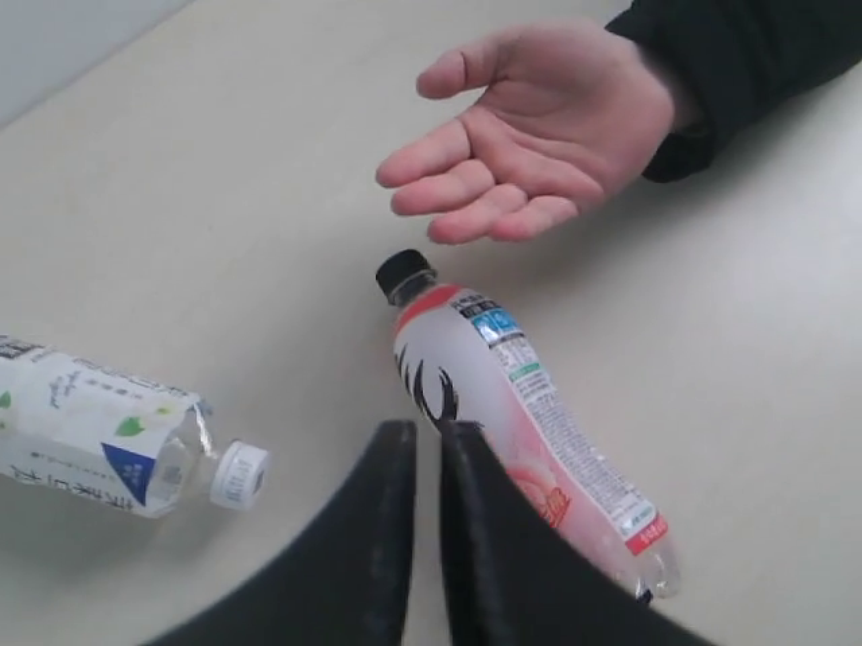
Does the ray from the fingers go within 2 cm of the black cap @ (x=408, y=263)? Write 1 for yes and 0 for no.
0

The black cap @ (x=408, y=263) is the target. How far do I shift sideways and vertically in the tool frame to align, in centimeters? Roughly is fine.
It's 1 cm left and 4 cm down.

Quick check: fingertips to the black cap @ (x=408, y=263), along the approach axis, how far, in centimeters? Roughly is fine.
24 cm or so.

